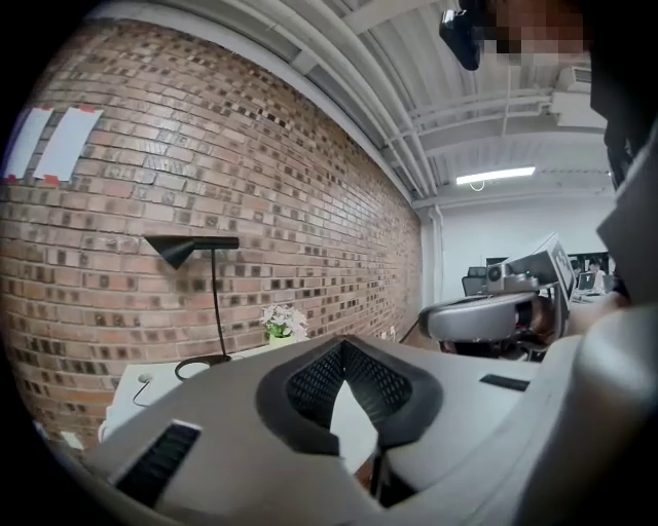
The spot at pixel [446, 285] sits two thousand seven hundred sixty-seven millimetres from the camera.
In camera coordinates, the spot at pixel [388, 325] has a depth of one thousand six hundred sixty-two millimetres.
The spot at pixel [278, 135] is at a depth of six hundred eighty-nine millimetres.
The distance between the lens and the spot at pixel [322, 117] is nine hundred fifty-four millimetres.
As far as I can tell, the spot at pixel [393, 122] is one thousand one hundred forty-three millimetres from the camera.
Looking through the camera, the spot at pixel [291, 129] is about seven hundred fifty-five millimetres away.
Measured point to point, the spot at pixel [388, 325] and the spot at pixel [393, 122] are two thousand one hundred fourteen millimetres apart.
Going straight from the spot at pixel [278, 135] to the spot at pixel [291, 129] covers one hundred twenty-five millimetres.
